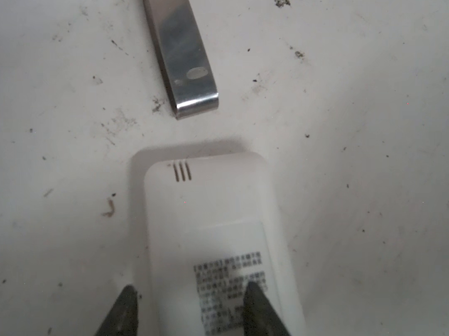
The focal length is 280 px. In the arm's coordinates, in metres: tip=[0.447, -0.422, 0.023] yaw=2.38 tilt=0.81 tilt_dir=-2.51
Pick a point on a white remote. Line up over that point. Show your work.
White remote: at (213, 239)
Spot straight below the gripper: (185, 297)
Offset right in the image ≈ 0.011 m
Offset up in the image ≈ 0.017 m
Image right, in the arm's axes = (cos(yaw), sin(yaw)) = (cos(2.38), sin(2.38)) = (-0.724, 0.690)
Image up, in the arm's axes = (-sin(yaw), cos(yaw)) = (-0.690, -0.724)
Move = offset right × image right + offset up × image up = 0.011 × (-0.724, 0.690) + 0.017 × (-0.690, -0.724) = (-0.020, -0.005) m
Target = tip + move = (0.447, -0.422) + (-0.020, -0.005) = (0.427, -0.427) m
Length of the move = √((-0.020)² + (-0.005)²) = 0.021 m
Lined up before moving (within 0.02 m)? 0.021 ≥ 0.02, so no
